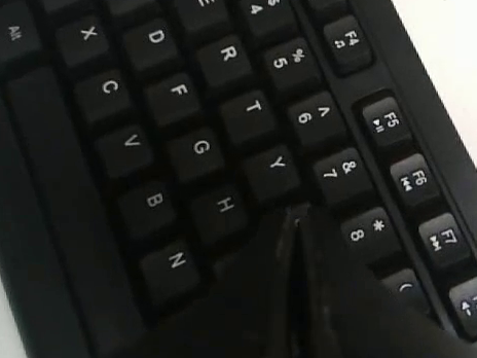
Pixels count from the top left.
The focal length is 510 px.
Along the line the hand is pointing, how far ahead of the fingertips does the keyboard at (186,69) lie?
about 0.053m
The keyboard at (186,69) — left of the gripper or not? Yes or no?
yes
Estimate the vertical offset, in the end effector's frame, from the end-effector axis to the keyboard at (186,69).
up 0.036m
